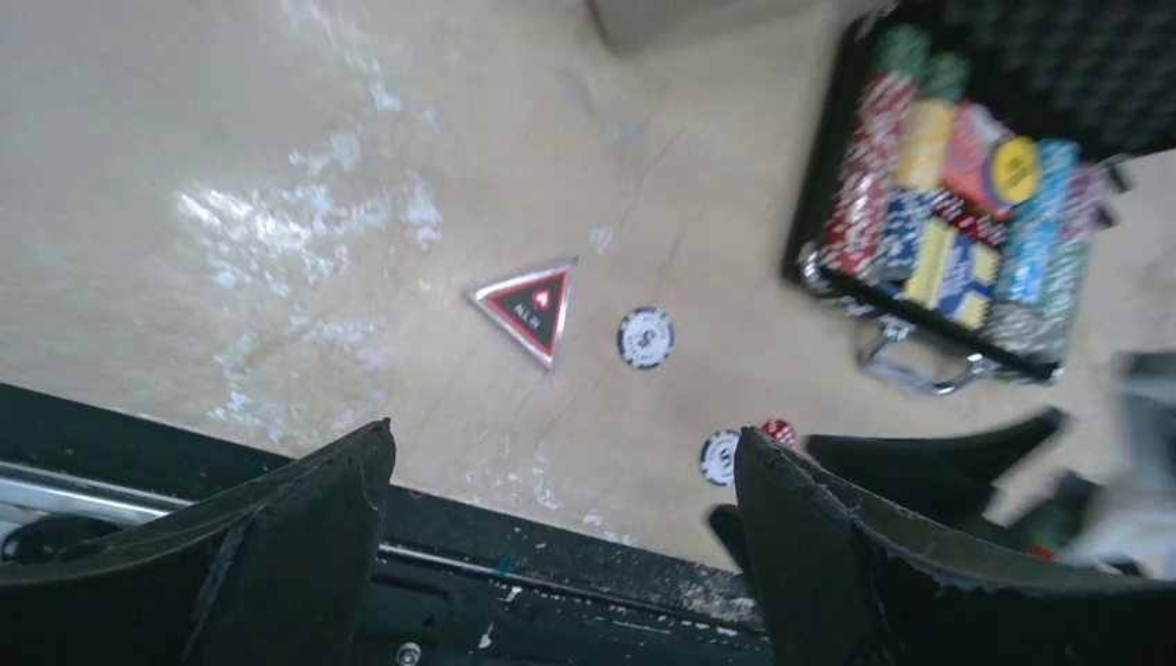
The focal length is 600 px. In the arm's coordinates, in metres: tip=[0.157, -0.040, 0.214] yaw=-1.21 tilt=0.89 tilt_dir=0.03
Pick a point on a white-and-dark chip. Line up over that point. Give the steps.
White-and-dark chip: at (646, 326)
Where the gripper would land: (442, 372)
Offset right in the image: about 0.130 m
Offset up in the image: about 0.027 m
Image right, in the arm's axes = (cos(yaw), sin(yaw)) = (cos(-1.21), sin(-1.21)) = (0.353, -0.936)
Image up, in the arm's axes = (-sin(yaw), cos(yaw)) = (0.936, 0.353)
Move = offset right * image right + offset up * image up = 0.130 * (0.353, -0.936) + 0.027 * (0.936, 0.353) = (0.071, -0.112) m
Target = tip + move = (0.157, -0.040) + (0.071, -0.112) = (0.228, -0.152) m
Distance to move = sqrt(0.071^2 + (-0.112)^2) = 0.133 m
Lined up to begin with (within 0.02 m)? 0.133 >= 0.02, so no
